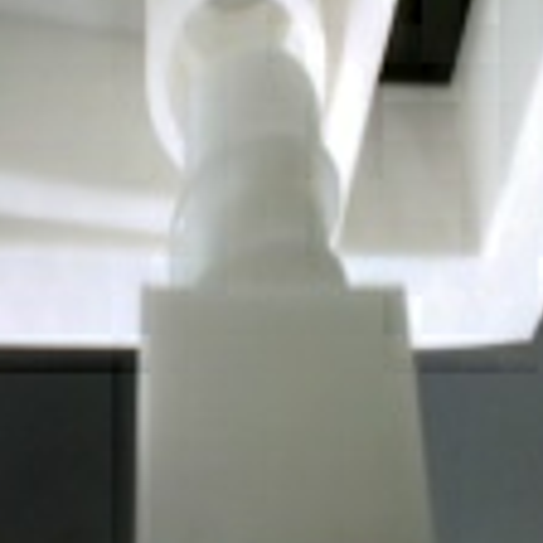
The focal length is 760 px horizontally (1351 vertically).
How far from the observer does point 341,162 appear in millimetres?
154

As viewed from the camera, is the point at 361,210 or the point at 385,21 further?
the point at 361,210

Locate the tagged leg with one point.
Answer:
[288, 482]

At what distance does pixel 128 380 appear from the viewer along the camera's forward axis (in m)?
0.227

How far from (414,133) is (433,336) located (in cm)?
2.8

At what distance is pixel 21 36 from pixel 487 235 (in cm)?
10.3

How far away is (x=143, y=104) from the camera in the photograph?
16.1cm

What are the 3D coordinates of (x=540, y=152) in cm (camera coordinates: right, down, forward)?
(5.4, -1.3, 15.6)

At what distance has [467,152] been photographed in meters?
0.174

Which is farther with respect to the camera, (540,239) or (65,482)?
(65,482)

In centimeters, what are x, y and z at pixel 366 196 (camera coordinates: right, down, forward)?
(2.1, -0.9, 17.0)

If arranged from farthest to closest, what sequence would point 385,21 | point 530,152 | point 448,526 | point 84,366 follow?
point 448,526, point 84,366, point 530,152, point 385,21

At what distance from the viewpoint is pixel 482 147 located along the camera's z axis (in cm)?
16.8

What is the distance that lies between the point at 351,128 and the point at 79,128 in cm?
5.5

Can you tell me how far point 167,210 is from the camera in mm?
156

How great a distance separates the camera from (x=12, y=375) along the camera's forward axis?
221 millimetres

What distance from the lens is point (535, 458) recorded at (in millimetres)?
267
